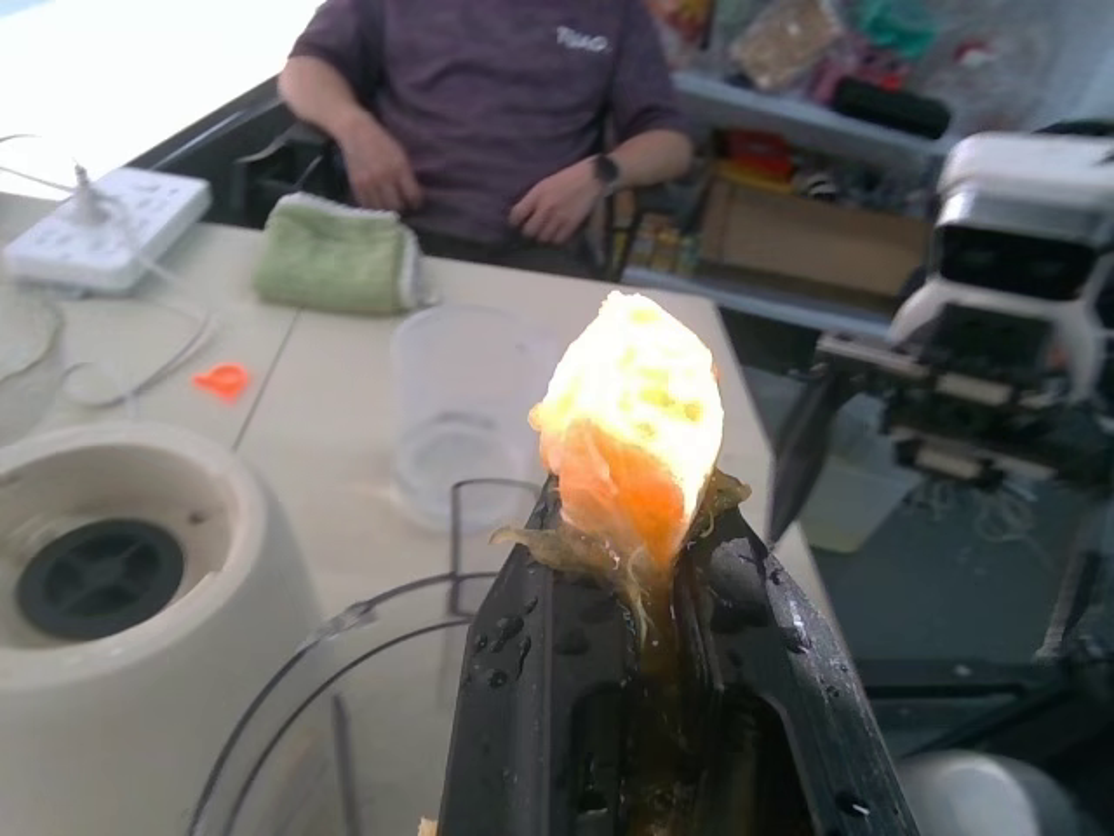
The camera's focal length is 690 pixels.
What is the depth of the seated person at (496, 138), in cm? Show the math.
Actual span ≈ 50.4 cm
Endpoints: (331, 138), (690, 138)
Span in the image = 690 − 331 = 359 px
Distance = focal length × actual span ÷ span in the image = 690 × 50.4 ÷ 359 = 96.9 cm
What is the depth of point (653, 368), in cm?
8.2
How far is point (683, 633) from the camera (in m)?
0.068
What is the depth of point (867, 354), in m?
0.221
